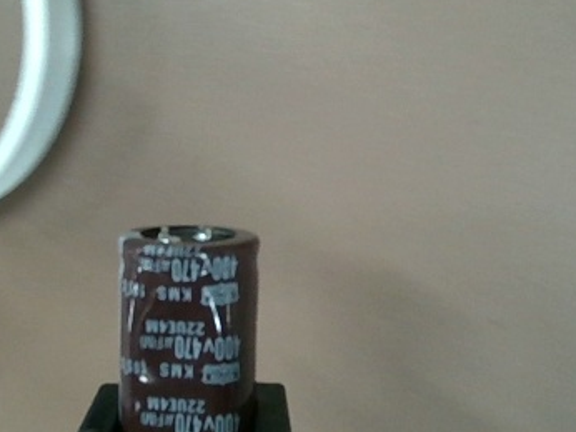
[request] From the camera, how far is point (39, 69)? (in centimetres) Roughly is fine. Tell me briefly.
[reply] Approximately 23 cm.
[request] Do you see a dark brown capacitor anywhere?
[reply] yes
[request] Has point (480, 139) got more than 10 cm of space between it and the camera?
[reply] yes
